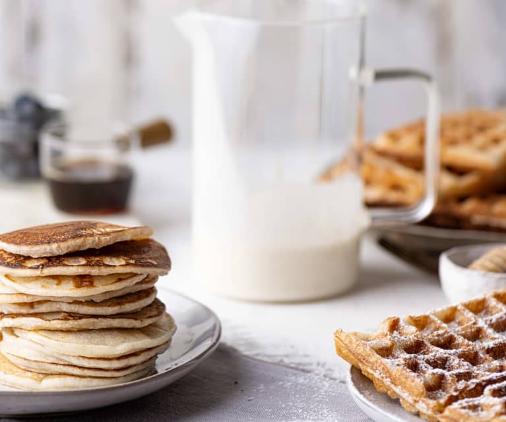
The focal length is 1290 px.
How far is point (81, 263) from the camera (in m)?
0.63
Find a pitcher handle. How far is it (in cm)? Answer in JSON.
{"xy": [429, 146], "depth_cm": 83.3}
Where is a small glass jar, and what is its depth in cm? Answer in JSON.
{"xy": [88, 167], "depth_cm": 96.0}
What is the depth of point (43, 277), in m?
0.62
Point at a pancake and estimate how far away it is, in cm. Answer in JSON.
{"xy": [103, 339], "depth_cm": 62.9}
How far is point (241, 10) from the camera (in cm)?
80.8
